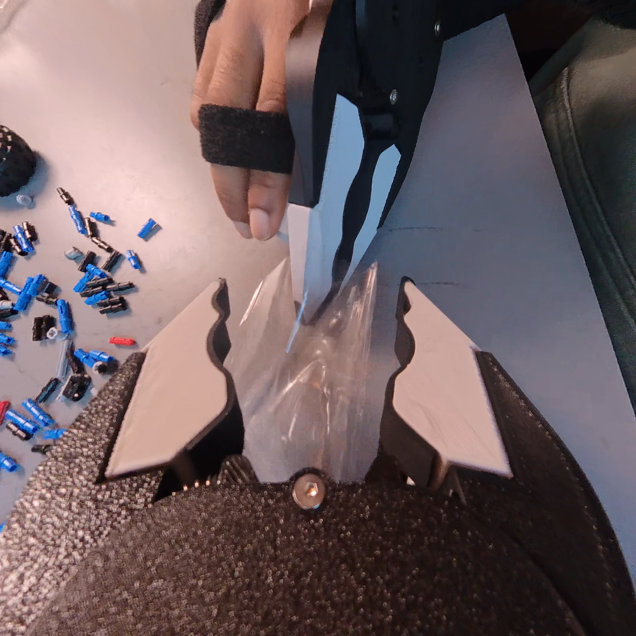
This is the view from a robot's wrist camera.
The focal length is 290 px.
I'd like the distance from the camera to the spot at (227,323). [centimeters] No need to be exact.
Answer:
18cm.
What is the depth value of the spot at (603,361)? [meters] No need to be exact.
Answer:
0.15m.
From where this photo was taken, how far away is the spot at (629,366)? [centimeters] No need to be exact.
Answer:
15cm.
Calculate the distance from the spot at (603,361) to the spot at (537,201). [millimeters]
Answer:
97mm.
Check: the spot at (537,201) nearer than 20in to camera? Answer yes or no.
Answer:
Yes.
